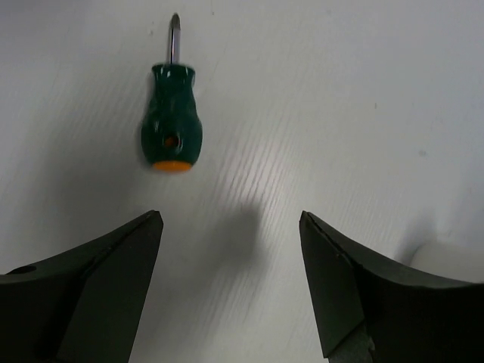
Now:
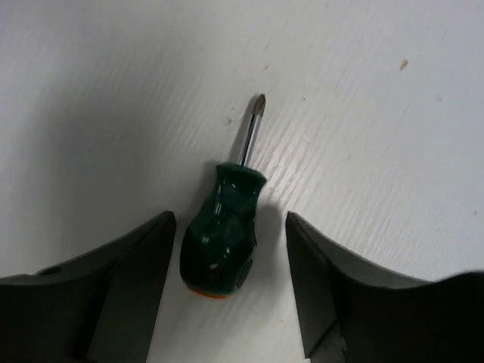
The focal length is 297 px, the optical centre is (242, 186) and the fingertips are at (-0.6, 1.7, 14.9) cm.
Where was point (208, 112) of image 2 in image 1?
[134, 26]
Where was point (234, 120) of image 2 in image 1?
[156, 32]
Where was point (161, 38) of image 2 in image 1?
out of view
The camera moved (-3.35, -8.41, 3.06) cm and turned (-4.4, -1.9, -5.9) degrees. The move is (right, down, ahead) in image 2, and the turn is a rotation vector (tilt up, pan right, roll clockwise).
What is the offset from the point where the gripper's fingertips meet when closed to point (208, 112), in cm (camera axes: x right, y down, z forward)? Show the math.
Same point in image 1: (134, 26)
Lens distortion: small
Corrected for the turn = (134, 26) rotated by (4.4, 1.9, 5.9) degrees = (159, -13)
Disparity in y = -13 - 112 = -125 px
Pixels from centre = -13 - 186 = -199 px
Depth = (focal length * move down - pixels from centre * move ahead) / disparity = (297 * (-8.41) - (-199) * 3.06) / (-125) = (-2497.77 - (-608.94)) / (-125) = -1888.83 / (-125) = 15.1 cm
Right of the camera = (x - centre x) * depth / focal length = (208 - 242) * 15.1 / 297 = -1.7 cm
Down from the camera = (y - centre y) * depth / focal length = (112 - 186) * 15.1 / 297 = -3.8 cm
From the fingertips = (right, down, depth) - fingertips = (-1.7, -3.8, 15.1) - (-0.6, 1.7, 14.9) = (-1.1, -5.5, 0.2) cm
Between the fingers? no
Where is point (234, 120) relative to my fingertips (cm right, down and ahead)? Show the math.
Same point in image 1: (156, 32)
Lens distortion: small
Corrected for the turn = (156, 32) rotated by (4.4, 1.9, 5.9) degrees = (181, -5)
Disparity in y = -5 - 120 = -125 px
Pixels from centre = -5 - 186 = -191 px
Depth = (focal length * move down - pixels from centre * move ahead) / disparity = (297 * (-8.41) - (-191) * 3.06) / (-125) = (-2497.77 - (-584.46)) / (-125) = -1913.31 / (-125) = 15.3 cm
Right of the camera = (x - centre x) * depth / focal length = (234 - 242) * 15.3 / 297 = -0.4 cm
Down from the camera = (y - centre y) * depth / focal length = (120 - 186) * 15.3 / 297 = -3.4 cm
From the fingertips = (right, down, depth) - fingertips = (-0.4, -3.4, 15.3) - (-0.6, 1.7, 14.9) = (0.2, -5.1, 0.4) cm
Between the fingers? no
